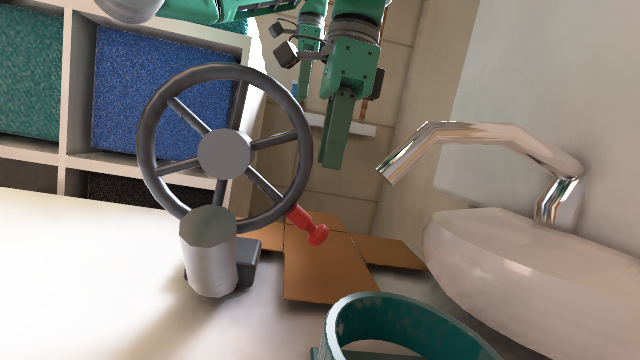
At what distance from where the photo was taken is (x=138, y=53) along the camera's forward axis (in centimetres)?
67.7

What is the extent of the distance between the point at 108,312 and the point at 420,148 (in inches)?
16.46

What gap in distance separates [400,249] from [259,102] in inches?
28.29

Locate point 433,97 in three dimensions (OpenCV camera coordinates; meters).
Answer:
(0.449, -0.326, 1.086)

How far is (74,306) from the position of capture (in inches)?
12.23

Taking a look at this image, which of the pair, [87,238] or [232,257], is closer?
[232,257]

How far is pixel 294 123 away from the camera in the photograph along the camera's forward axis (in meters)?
0.313

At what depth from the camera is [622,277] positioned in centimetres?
28.9

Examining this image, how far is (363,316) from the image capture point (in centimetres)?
30.0

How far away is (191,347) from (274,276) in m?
0.177

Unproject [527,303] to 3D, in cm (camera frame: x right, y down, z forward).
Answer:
(22.5, 13.4, 29.8)

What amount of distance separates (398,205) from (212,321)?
3.375 ft

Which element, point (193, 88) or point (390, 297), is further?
point (193, 88)

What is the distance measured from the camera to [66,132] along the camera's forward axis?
2.148 ft

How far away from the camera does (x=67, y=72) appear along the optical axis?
0.633 metres

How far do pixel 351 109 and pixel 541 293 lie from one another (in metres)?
0.285

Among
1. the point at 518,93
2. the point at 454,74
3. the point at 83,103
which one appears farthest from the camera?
the point at 454,74

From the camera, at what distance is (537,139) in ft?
1.227

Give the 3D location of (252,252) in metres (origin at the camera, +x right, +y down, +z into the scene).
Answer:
(-0.107, 0.115, 0.435)

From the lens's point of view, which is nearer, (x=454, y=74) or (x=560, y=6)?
(x=560, y=6)

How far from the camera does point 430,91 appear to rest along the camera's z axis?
111.9cm

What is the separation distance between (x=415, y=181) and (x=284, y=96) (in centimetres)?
92.4

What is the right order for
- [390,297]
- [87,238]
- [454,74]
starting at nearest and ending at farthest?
[390,297] → [87,238] → [454,74]
